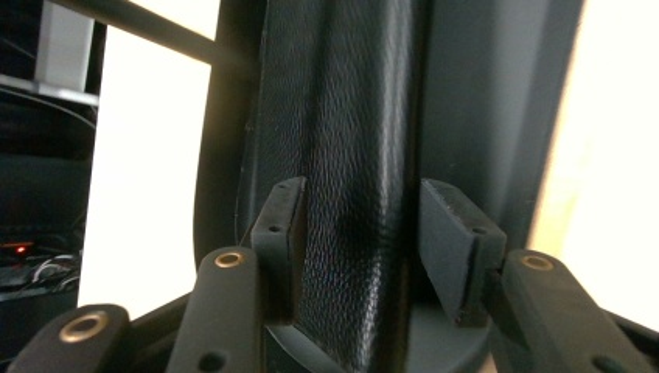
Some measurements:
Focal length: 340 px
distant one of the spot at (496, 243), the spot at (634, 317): the spot at (634, 317)
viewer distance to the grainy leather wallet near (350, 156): 0.113 m
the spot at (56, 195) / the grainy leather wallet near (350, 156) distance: 1.659 m
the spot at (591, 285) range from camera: 0.112 m
